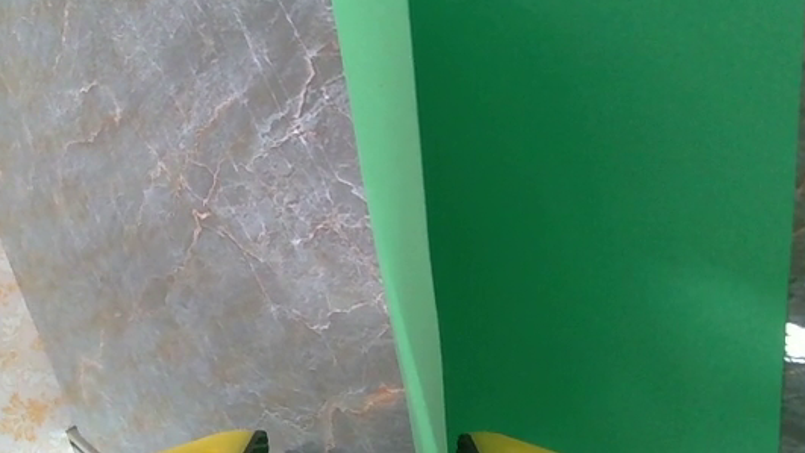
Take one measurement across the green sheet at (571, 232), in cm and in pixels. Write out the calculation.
Physical size ≈ 9.3 cm
Endpoints: (375, 232), (789, 232)
Size in the image = 789 - 375 = 414 px
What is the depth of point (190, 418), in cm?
34.0
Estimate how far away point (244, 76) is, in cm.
18.4
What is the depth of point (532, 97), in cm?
11.6
